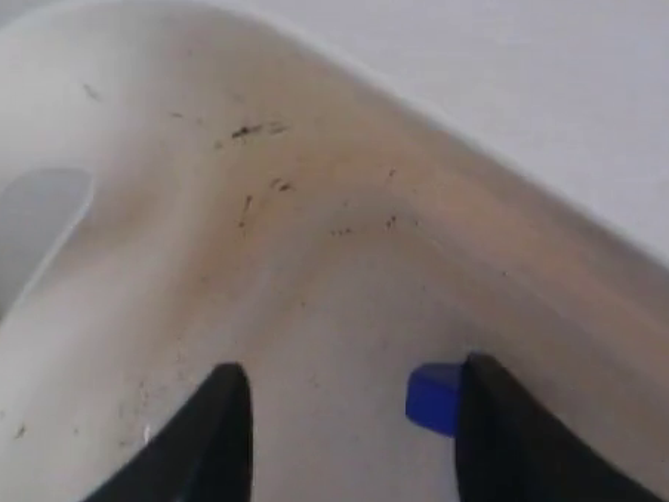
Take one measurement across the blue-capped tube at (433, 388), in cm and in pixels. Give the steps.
Actual size ~ 2.1 cm
Edge pixels: (430, 430), (435, 363)
Size in the image = sqrt((435 - 430)**2 + (430 - 363)**2) = 67 px
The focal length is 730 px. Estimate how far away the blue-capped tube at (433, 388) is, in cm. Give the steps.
Distance = focal length * actual size / size in the image = 730 * 2.1 / 67 = 22.9 cm
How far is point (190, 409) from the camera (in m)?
0.099
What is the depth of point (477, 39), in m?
0.243
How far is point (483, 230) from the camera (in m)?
0.233
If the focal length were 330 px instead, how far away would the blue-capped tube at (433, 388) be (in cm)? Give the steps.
Distance = focal length * actual size / size in the image = 330 * 2.1 / 67 = 10.3 cm
